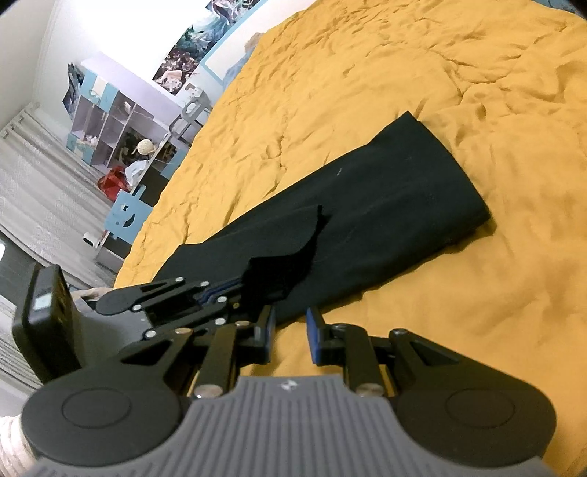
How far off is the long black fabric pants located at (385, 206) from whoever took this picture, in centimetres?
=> Around 19.9 centimetres
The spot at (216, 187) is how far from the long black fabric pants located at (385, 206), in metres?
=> Around 0.543 metres
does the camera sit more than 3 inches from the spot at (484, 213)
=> Yes
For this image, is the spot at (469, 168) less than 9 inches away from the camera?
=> Yes
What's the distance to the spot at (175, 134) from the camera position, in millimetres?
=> Around 1778 millimetres
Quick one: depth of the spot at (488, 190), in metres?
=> Around 0.139 metres
